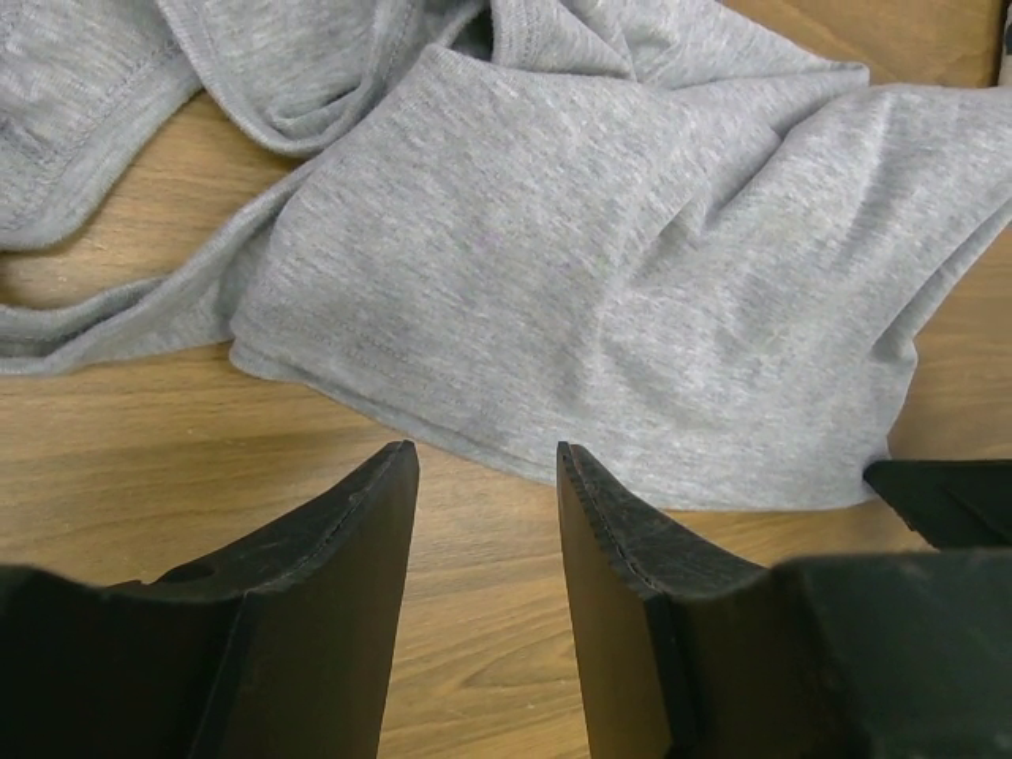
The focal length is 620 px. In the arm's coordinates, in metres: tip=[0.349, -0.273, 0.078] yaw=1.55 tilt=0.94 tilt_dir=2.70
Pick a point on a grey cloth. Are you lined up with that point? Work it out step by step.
Grey cloth: pixel (638, 230)
Going straight down, the gripper lands at: (400, 429)
Error right in the image ≈ 0.065 m
Error up in the image ≈ 0.063 m
Image right, in the arm's axes = (cos(yaw), sin(yaw)) = (cos(1.55), sin(1.55)) = (0.021, 1.000)
Image up, in the arm's axes = (-sin(yaw), cos(yaw)) = (-1.000, 0.021)
Move = error right * image right + error up * image up = 0.065 * (0.021, 1.000) + 0.063 * (-1.000, 0.021) = (-0.062, 0.066) m
New position = tip + move = (0.349, -0.273) + (-0.062, 0.066) = (0.287, -0.207) m
Length of the move = sqrt((-0.062)^2 + 0.066^2) = 0.091 m
Lined up (within 0.02 m)? 0.091 >= 0.02, so no
